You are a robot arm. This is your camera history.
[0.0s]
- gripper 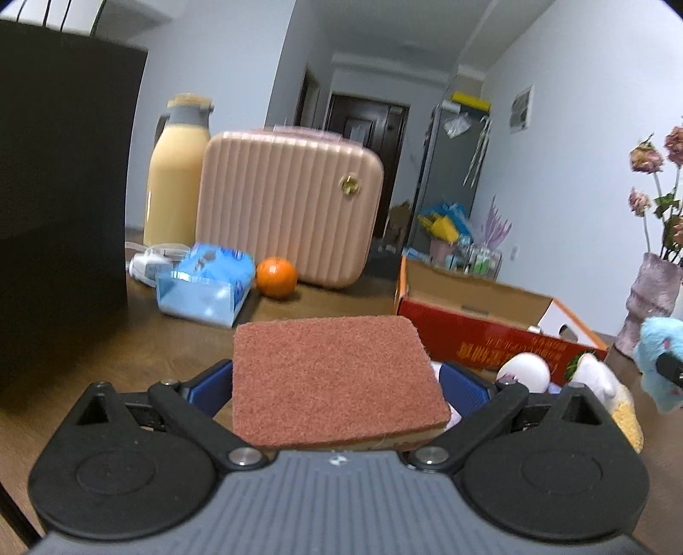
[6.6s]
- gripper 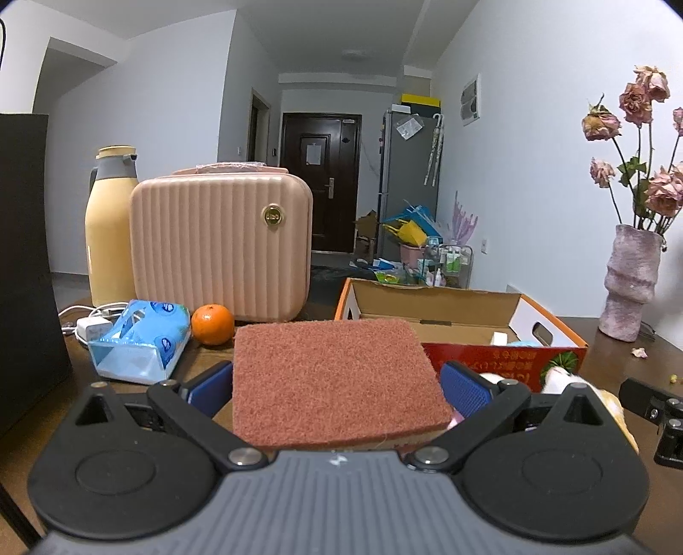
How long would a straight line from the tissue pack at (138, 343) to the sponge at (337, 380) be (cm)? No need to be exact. 28
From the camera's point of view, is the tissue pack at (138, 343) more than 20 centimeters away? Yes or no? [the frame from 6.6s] yes
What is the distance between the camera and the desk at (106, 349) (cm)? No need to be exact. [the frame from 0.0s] 26
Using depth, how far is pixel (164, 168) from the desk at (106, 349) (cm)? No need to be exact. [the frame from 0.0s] 37
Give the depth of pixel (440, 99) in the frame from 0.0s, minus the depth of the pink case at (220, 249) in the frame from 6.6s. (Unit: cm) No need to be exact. 353
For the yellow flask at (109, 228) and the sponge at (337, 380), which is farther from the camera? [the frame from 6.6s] yellow flask
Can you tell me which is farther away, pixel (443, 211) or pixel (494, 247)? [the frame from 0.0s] pixel (443, 211)
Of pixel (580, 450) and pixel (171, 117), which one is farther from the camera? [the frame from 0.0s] pixel (171, 117)
